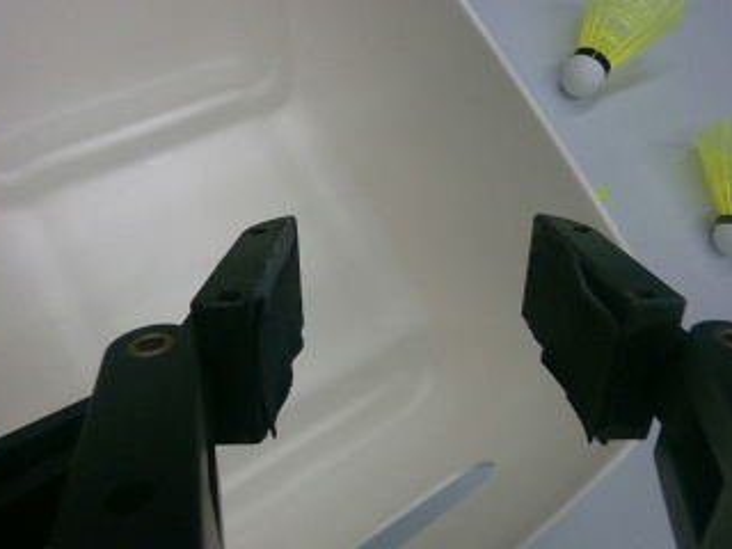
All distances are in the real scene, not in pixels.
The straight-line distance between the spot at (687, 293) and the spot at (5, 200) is 38.7 centimeters.
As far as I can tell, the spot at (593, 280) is 8.6 centimeters from the camera.
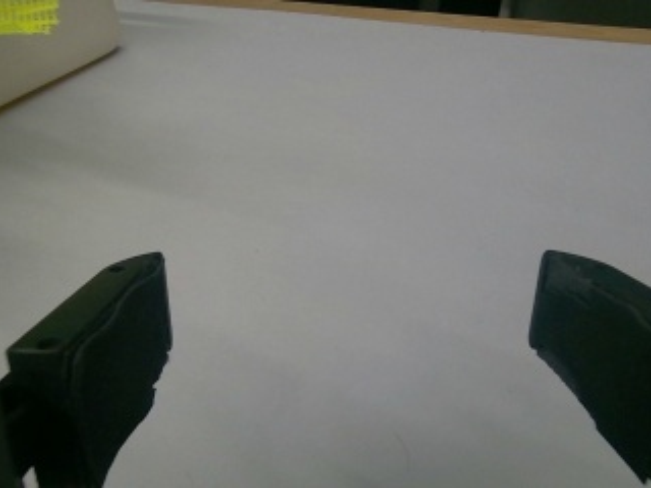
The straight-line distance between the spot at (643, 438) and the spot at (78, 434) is 8.6 centimeters.
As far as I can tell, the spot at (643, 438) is 7.0 centimeters from the camera.
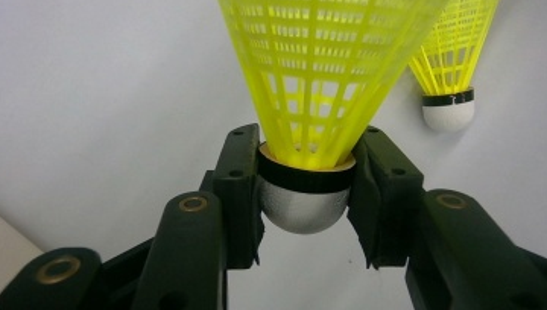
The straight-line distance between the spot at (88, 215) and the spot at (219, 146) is 9.0 centimeters.
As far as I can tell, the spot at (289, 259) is 19.6 centimeters from the camera.
